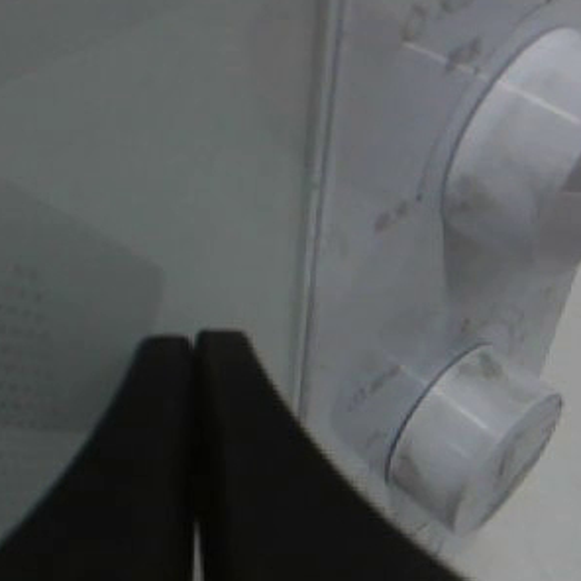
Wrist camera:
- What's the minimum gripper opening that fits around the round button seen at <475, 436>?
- 34 millimetres
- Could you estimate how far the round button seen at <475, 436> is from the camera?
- 187 millimetres
